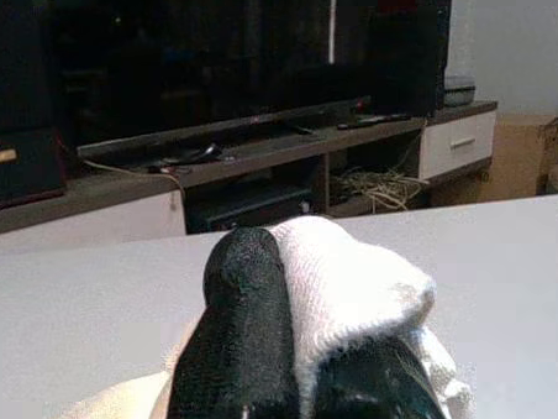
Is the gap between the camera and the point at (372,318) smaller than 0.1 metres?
Yes.
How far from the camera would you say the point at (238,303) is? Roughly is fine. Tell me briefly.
From the lens, the point at (238,303) is about 0.07 metres away.
